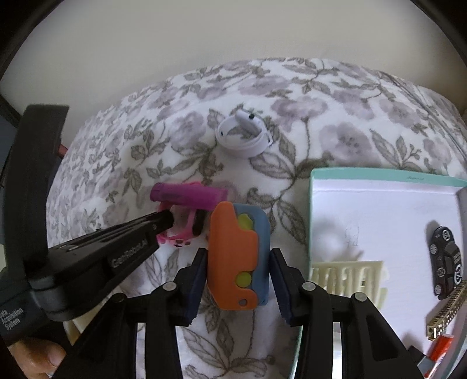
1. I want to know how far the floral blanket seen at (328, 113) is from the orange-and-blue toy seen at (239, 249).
The distance of the floral blanket seen at (328, 113) from the orange-and-blue toy seen at (239, 249) is about 18.7 centimetres.
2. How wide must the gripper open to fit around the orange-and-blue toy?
The orange-and-blue toy has a width of 3.7 centimetres.
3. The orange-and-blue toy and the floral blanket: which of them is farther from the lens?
Given the orange-and-blue toy and the floral blanket, the farther one from the lens is the floral blanket.
